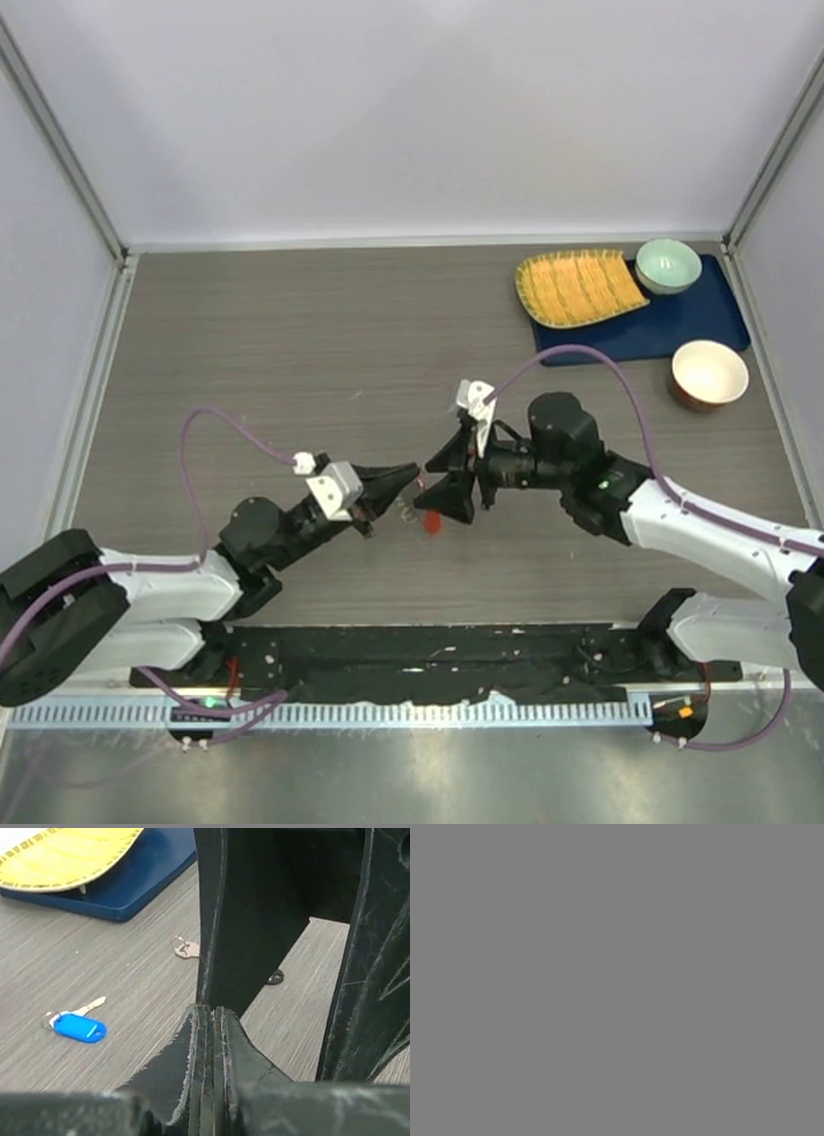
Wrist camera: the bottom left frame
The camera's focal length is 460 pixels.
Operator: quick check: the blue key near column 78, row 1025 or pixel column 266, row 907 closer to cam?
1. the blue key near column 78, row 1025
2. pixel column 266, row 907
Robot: 2
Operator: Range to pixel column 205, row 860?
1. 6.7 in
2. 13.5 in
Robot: 1
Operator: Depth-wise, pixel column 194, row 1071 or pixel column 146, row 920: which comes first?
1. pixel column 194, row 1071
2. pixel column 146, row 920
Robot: 1
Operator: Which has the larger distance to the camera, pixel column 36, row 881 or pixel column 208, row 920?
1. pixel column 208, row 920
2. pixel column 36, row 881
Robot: 2
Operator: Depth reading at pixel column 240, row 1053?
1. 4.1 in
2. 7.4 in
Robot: 1
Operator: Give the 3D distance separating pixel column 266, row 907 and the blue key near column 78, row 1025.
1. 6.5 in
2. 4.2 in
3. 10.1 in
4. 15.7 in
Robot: 3
